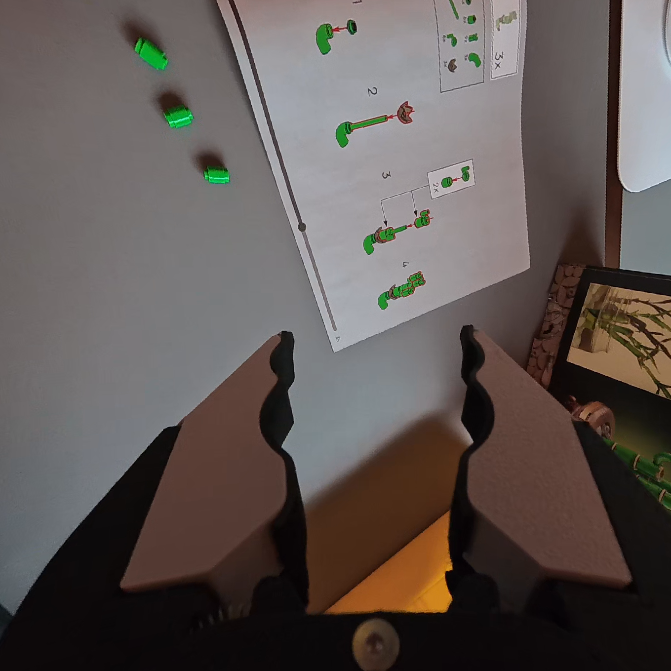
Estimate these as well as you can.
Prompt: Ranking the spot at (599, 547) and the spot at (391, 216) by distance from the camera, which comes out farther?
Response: spot at (391, 216)

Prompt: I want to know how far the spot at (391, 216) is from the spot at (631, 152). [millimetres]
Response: 222

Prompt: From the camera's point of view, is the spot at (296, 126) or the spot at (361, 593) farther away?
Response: spot at (361, 593)

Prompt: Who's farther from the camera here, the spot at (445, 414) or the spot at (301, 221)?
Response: spot at (445, 414)

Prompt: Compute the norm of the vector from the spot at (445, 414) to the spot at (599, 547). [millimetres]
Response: 273

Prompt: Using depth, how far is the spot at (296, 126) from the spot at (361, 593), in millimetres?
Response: 353

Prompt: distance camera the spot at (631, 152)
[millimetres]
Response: 310

